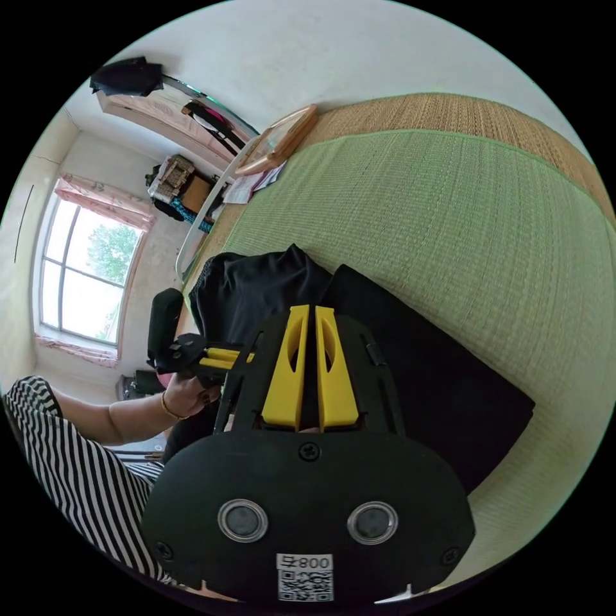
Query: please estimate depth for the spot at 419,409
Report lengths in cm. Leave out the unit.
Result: 17.4
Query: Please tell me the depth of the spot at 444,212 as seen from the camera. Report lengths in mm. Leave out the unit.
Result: 207
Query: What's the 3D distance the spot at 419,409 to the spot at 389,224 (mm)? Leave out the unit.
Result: 276
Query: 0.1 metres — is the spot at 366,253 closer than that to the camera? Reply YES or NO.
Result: NO
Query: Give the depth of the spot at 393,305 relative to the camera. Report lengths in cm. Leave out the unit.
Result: 21.7
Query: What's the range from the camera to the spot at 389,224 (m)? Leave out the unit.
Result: 0.264
